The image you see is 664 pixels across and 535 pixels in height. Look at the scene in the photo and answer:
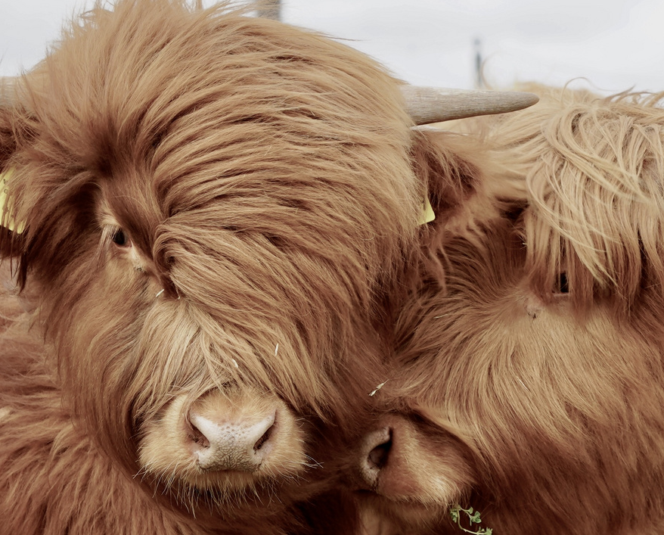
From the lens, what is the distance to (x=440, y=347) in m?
2.72

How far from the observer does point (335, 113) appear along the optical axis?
2385mm

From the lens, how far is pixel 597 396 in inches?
104

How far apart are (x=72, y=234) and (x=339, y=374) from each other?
0.71m

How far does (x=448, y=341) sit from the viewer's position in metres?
2.72

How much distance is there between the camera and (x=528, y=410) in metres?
2.64

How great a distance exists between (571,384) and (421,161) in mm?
652

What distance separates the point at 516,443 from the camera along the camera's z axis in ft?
8.69

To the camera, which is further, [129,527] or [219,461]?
[129,527]

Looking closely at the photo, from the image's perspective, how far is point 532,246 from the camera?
2696mm

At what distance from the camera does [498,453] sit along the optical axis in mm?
2649

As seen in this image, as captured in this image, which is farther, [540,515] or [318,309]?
[540,515]

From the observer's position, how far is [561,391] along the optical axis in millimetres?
2648

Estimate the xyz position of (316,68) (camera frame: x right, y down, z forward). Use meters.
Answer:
(-0.03, -0.43, 2.45)

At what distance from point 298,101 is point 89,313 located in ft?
2.21

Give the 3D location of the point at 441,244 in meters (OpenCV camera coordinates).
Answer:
(0.27, -0.06, 2.68)

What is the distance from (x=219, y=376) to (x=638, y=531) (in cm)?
125

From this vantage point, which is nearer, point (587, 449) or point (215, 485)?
point (215, 485)

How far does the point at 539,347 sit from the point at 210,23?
108cm

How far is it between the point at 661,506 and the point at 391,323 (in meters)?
0.84

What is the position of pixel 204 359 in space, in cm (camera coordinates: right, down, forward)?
(-25, 18, 218)
